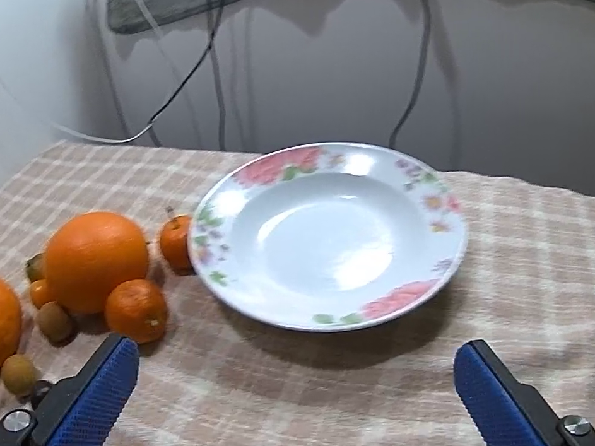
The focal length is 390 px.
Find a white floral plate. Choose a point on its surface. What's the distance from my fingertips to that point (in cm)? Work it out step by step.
Where the fingertips would meet: pixel (295, 339), depth: about 12.9 cm
White floral plate: pixel (323, 234), depth: about 27.0 cm
Ahead = object depth - fingertip depth = 27.0 - 12.9 = 14.1 cm
Right of the fingertips: about 2.0 cm
Down from the fingertips: about -3.5 cm
Distance = sqrt(ahead^2 + right^2 + down^2) = sqrt(14.1^2 + 2.0^2 + (-3.5)^2) = 14.7 cm
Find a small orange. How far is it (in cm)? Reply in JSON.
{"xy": [134, 309], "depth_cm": 20.5}
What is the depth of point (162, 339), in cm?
22.4
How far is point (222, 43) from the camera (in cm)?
47.4
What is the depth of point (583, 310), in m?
0.20
